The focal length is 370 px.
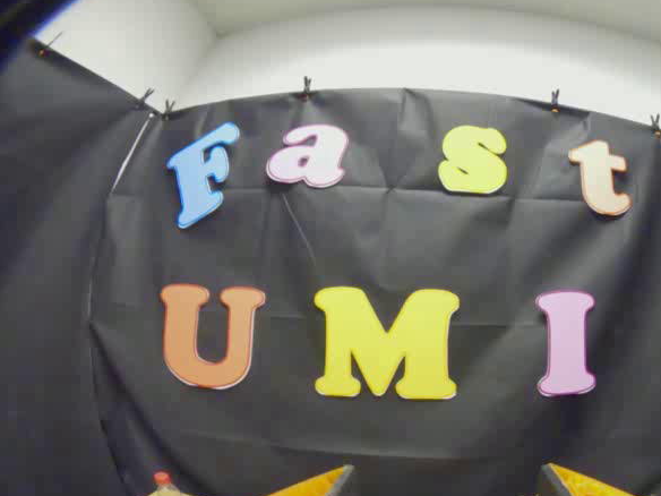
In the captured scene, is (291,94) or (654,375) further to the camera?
(291,94)

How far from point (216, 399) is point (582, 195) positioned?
47.37 inches

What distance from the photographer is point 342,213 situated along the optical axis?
95.9 centimetres

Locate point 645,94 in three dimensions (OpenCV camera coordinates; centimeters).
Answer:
(111.6, -80.8, 92.4)

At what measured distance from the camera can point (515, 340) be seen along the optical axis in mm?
769

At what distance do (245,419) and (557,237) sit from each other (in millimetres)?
993

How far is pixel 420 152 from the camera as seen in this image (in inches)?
39.01

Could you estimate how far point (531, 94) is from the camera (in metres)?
1.027

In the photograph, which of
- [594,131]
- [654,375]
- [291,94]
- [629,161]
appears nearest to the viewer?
[654,375]

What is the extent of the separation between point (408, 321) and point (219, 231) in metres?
0.595

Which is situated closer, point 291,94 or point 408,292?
point 408,292

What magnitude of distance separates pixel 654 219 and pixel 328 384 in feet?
3.505

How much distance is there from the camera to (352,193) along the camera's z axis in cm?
97.6

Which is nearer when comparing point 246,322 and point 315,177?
point 246,322

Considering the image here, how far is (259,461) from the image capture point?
78.4cm

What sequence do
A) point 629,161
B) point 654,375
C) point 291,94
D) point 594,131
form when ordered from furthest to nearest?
point 291,94, point 594,131, point 629,161, point 654,375

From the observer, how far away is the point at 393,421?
2.504 feet

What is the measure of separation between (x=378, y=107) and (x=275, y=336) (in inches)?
32.24

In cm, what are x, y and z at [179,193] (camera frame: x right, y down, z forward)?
(-50.2, -21.5, 109.0)

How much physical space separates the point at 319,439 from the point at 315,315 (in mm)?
352

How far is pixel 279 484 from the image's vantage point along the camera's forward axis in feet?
2.482

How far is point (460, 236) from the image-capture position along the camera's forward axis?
88.7 centimetres

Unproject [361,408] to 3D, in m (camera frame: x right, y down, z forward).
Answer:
(0.054, 0.429, 0.789)
